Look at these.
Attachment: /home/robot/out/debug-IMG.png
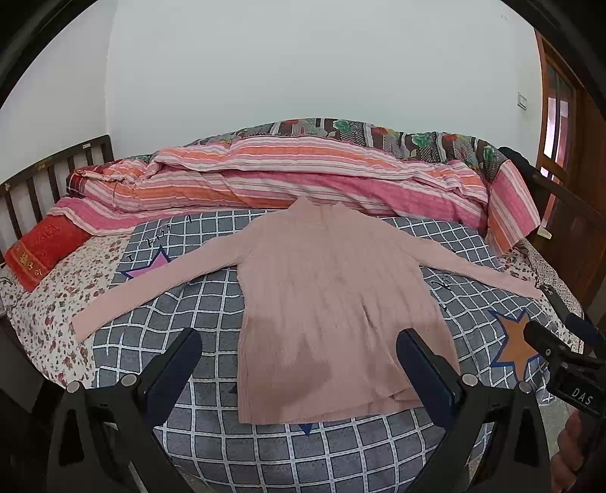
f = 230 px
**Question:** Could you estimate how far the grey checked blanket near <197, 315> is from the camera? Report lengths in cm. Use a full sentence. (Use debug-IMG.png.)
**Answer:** The grey checked blanket near <197, 315> has a depth from the camera of 33.6 cm.

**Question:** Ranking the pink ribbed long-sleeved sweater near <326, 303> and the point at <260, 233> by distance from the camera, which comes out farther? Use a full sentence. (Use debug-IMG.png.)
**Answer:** Between the pink ribbed long-sleeved sweater near <326, 303> and the point at <260, 233>, the one lying at greater depth is the point at <260, 233>.

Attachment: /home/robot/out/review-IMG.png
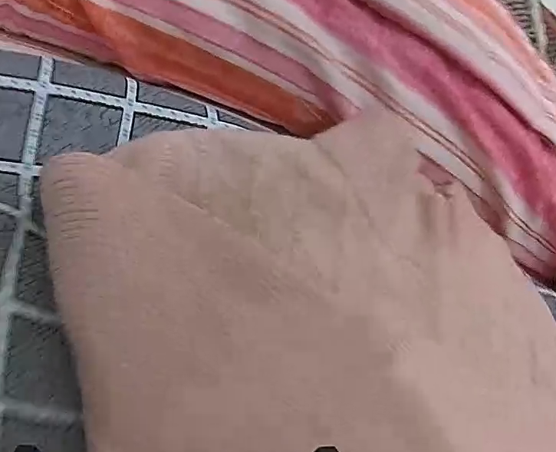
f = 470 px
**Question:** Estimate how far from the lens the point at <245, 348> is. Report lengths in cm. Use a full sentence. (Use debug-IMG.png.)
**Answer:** In camera coordinates, the point at <245, 348> has a depth of 28.7 cm.

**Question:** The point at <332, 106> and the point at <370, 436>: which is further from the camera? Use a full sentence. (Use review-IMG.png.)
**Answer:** Between the point at <332, 106> and the point at <370, 436>, the object deeper in the scene is the point at <332, 106>.

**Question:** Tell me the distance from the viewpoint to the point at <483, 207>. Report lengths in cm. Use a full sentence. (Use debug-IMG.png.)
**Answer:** The point at <483, 207> sits 58.8 cm from the camera.

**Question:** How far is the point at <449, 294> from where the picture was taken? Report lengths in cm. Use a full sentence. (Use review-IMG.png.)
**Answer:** The estimated depth of the point at <449, 294> from the camera is 27.6 cm.

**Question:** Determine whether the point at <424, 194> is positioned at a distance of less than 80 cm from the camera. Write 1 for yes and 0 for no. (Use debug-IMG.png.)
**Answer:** 1

